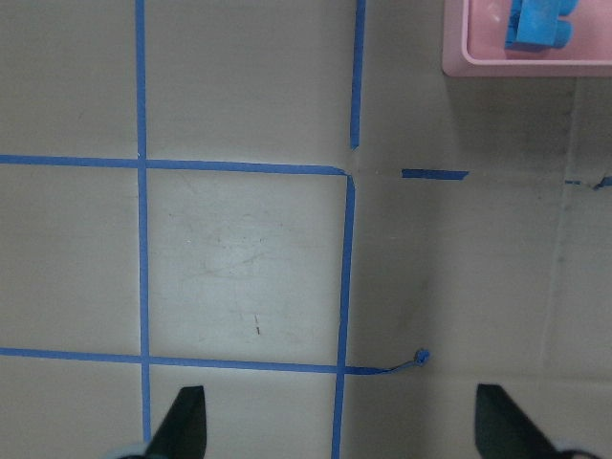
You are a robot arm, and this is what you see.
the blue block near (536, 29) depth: 44 cm.
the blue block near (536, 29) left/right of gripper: Right.
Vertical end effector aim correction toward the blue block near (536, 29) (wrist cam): Up.
